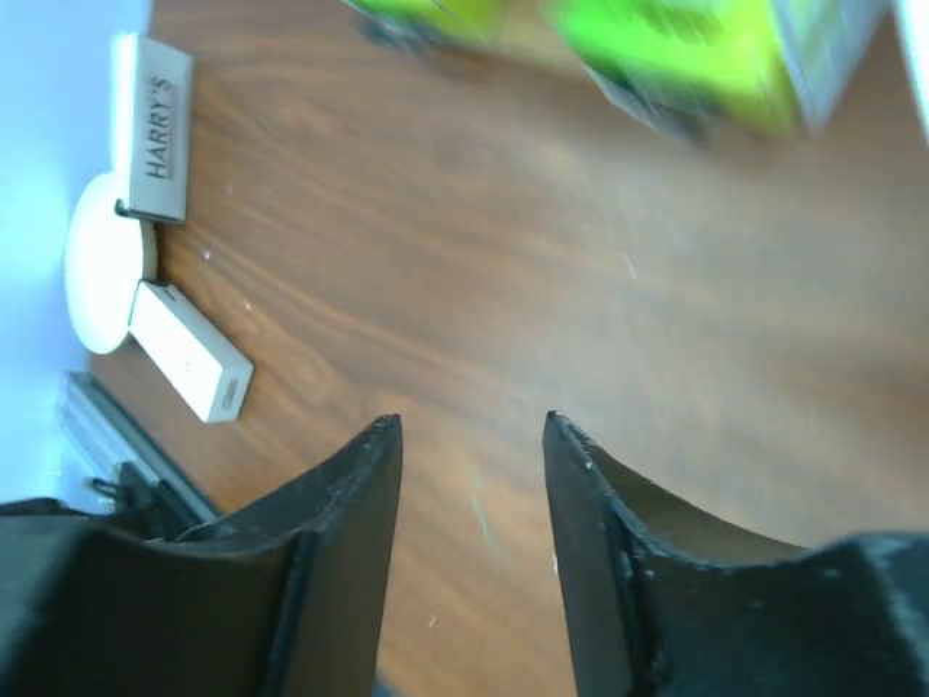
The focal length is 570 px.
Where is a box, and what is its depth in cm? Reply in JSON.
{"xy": [201, 363], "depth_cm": 49.8}
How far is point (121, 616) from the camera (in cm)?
3.9
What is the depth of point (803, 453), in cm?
25.9
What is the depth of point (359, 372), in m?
0.430
